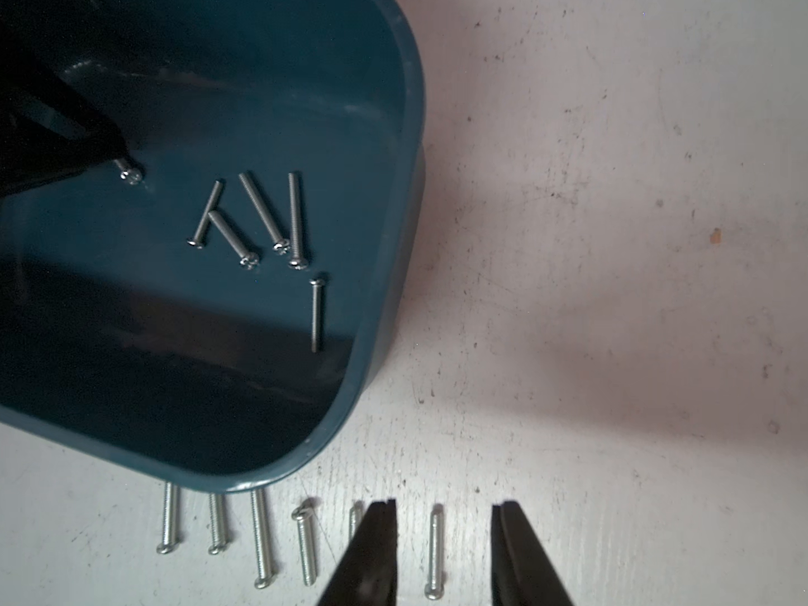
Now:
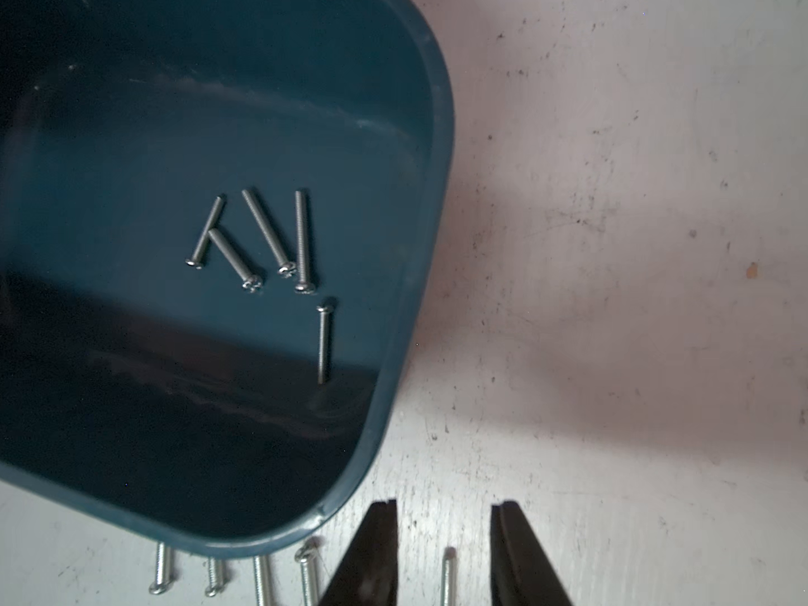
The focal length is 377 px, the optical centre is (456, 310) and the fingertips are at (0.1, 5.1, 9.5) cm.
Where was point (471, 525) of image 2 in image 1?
[456, 483]
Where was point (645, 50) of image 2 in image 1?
[613, 33]
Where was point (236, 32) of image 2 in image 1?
[231, 25]
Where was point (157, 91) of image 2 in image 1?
[159, 85]
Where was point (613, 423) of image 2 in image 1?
[588, 383]
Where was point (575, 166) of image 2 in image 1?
[549, 144]
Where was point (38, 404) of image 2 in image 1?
[54, 370]
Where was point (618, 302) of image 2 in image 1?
[590, 268]
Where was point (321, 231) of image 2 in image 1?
[314, 210]
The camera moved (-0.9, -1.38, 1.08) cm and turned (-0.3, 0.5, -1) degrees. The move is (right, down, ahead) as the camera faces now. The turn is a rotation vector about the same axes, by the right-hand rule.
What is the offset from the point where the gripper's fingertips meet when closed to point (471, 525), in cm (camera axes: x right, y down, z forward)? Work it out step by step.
Match in image 1: (456, 483)
Lens distortion: small
With the camera's turn undone = (456, 483) rotated by (0.3, -0.5, 1) degrees = (450, 481)
Shift in y = 481 - 525 = -44 px
Pixels from centre = 481 - 310 = 171 px
Depth = (focal length * move down - pixels from centre * move ahead) / shift = (377 * (-1.38) - 171 * 1.08) / (-44) = (-520.26 - 184.68) / (-44) = -704.94 / (-44) = 16.0 cm
Right of the camera ~ 0.6 cm
Down from the camera ~ 8.5 cm
From the fingertips = (right, down, depth) - fingertips = (0.6, 8.5, 16.0) - (0.1, 5.1, 9.5) = (0.5, 3.4, 6.5) cm
If I closed now, would that point be between the fingertips? no
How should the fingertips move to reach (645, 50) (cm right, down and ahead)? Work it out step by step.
Match in image 1: (613, 33)
Lens distortion: small
With the camera's turn undone = (613, 33) rotated by (0.3, -0.5, 1) degrees = (615, 34)
Shift in x = 615 - 645 = -30 px
Pixels from centre = 615 - 456 = 159 px
Depth = (focal length * move right - pixels from centre * move ahead) / shift = (377 * (-0.9) - 159 * 1.08) / (-30) = (-339.3 - 171.72) / (-30) = -511.02 / (-30) = 17.0 cm
Right of the camera ~ 8.6 cm
Down from the camera ~ -11.0 cm
From the fingertips = (right, down, depth) - fingertips = (8.6, -11.0, 17.0) - (0.1, 5.1, 9.5) = (8.5, -16.1, 7.5) cm
If I closed now, would that point be between the fingertips? no
